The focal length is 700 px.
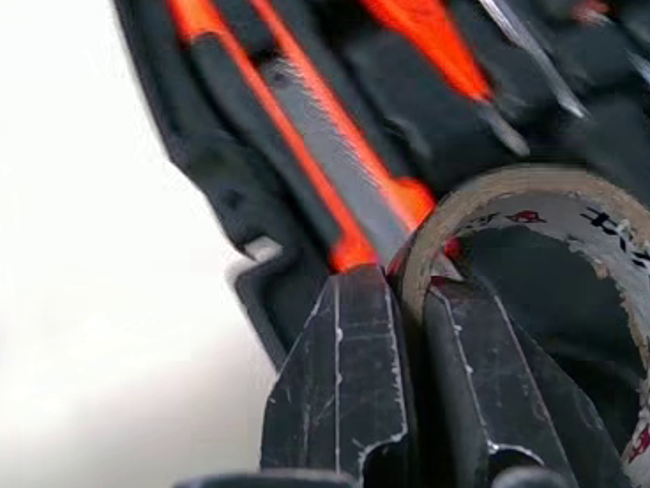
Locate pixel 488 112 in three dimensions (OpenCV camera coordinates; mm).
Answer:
(43, -35, 185)

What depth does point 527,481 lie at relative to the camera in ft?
0.20

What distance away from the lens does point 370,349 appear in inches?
2.88

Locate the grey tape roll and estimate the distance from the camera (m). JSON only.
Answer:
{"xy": [642, 294], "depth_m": 0.125}

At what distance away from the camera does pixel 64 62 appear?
0.797 ft

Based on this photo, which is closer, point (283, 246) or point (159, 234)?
point (283, 246)

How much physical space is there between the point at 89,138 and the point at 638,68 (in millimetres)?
164

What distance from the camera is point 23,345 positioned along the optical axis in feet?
0.64

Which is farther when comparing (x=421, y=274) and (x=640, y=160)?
(x=640, y=160)

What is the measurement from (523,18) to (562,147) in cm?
4.4

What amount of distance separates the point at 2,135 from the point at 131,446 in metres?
0.12

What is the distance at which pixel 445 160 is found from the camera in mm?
182

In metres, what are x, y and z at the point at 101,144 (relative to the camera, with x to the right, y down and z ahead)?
(-0.070, -0.031, 0.225)

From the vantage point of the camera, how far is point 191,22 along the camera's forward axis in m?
0.21

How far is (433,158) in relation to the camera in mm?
182

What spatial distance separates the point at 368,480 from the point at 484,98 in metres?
0.15

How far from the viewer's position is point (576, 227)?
12.7 cm

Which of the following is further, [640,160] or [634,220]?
[640,160]
